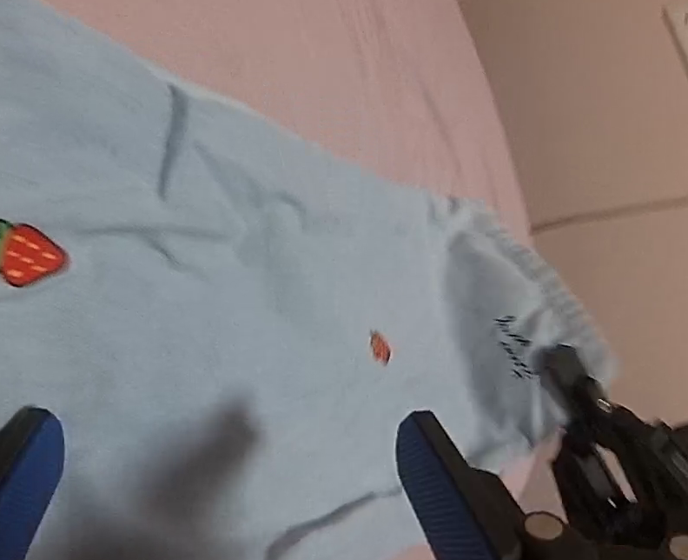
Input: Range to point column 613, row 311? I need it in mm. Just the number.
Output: 932
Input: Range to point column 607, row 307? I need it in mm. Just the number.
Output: 935
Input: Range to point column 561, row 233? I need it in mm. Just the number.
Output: 950
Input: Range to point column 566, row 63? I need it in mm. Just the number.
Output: 880
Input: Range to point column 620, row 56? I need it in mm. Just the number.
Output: 842
